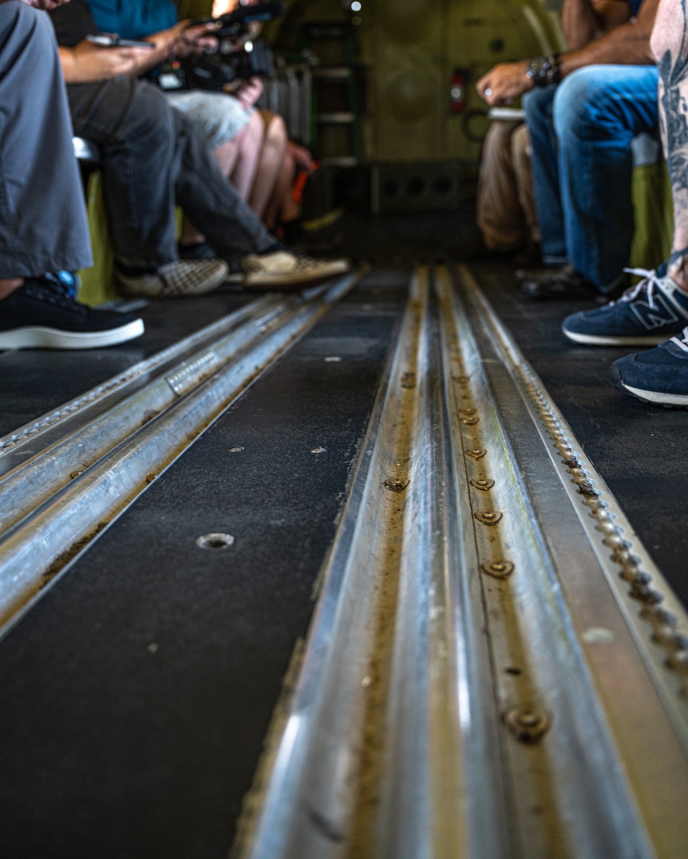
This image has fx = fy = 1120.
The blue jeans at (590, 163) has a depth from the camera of 268.3 centimeters.
